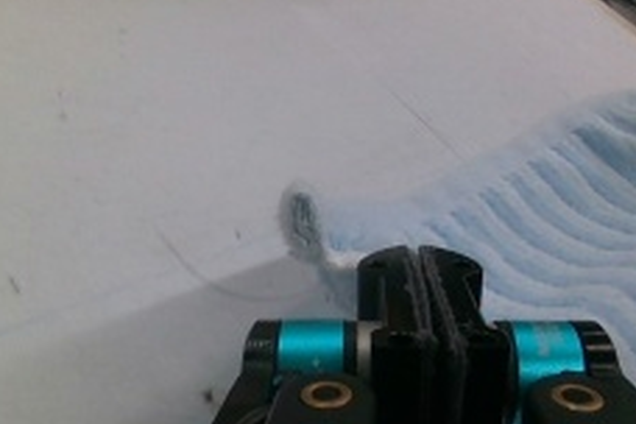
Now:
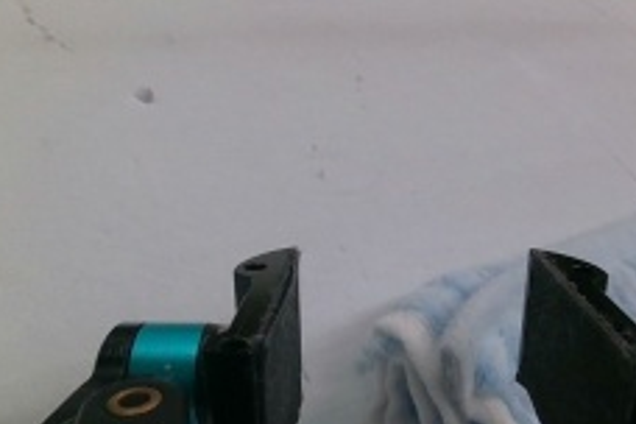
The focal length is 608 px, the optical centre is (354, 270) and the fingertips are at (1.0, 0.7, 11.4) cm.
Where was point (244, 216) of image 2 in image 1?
out of view
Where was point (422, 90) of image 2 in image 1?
[192, 40]
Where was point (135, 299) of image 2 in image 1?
out of view
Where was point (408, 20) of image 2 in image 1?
out of view
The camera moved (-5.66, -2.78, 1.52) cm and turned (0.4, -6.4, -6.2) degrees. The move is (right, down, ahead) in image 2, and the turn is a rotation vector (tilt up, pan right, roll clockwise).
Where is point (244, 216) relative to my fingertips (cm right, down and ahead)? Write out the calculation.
Match in image 1: out of view, so can't triangulate
Depth by eye ~ 17.2 cm
Right of the camera = (x - centre x) * depth / focal length = (244 - 354) * 17.2 / 608 = -3.1 cm
Down from the camera = (y - centre y) * depth / focal length = (216 - 270) * 17.2 / 608 = -1.5 cm
From the fingertips = (right, down, depth) - fingertips = (-3.1, -1.5, 17.2) - (1.0, 0.7, 11.4) = (-4.1, -2.2, 5.8) cm
Between the fingers? no
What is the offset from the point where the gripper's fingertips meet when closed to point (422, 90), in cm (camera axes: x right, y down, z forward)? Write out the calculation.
Match in image 1: (192, 40)
Lens distortion: small
Corrected for the turn = (192, 40) rotated by (-0.4, 6.4, 6.2) degrees = (288, 37)
Disparity in x = 288 - 422 = -134 px
Pixels from centre = 288 - 354 = -66 px
Depth = (focal length * move right - pixels from centre * move ahead) / disparity = (608 * (-5.66) - (-66) * 1.52) / (-134) = (-3441.28 - (-100.32)) / (-134) = -3340.96 / (-134) = 24.9 cm
Right of the camera = (x - centre x) * depth / focal length = (422 - 354) * 24.9 / 608 = 2.8 cm
Down from the camera = (y - centre y) * depth / focal length = (90 - 270) * 24.9 / 608 = -7.4 cm
From the fingertips = (right, down, depth) - fingertips = (2.8, -7.4, 24.9) - (1.0, 0.7, 11.4) = (1.8, -8.1, 13.5) cm
Between the fingers? no
